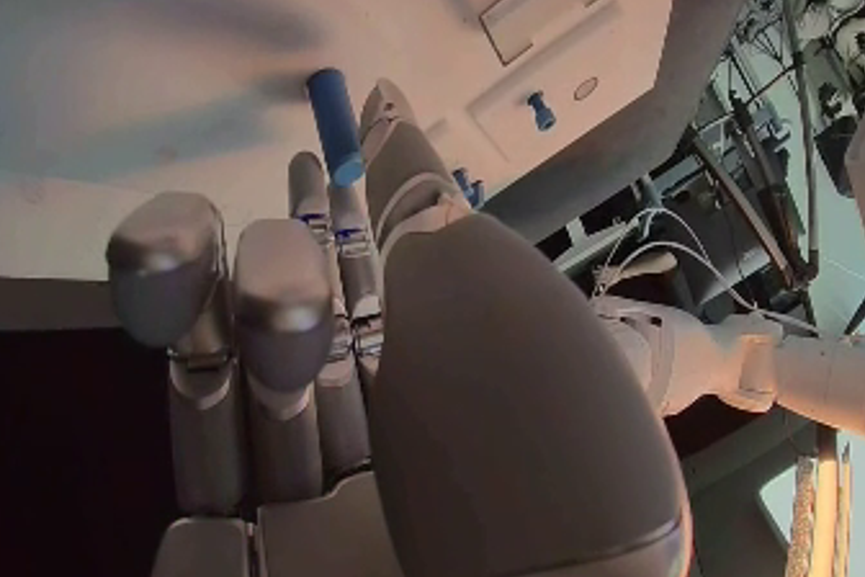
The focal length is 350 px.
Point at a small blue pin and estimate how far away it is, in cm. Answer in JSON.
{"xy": [330, 119], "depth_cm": 13.0}
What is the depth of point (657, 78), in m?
0.293
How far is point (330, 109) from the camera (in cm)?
13.1
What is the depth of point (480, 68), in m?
0.189
